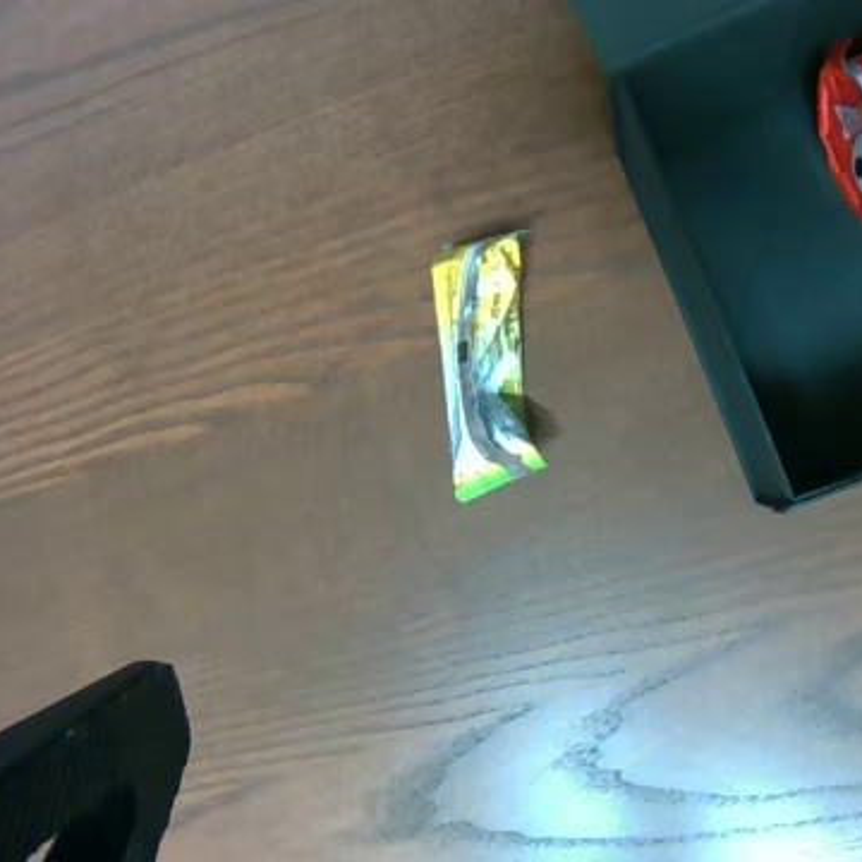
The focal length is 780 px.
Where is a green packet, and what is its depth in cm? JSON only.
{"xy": [477, 266], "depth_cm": 35.4}
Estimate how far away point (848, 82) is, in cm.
30.8
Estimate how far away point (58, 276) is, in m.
0.428
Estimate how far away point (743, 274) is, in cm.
36.3
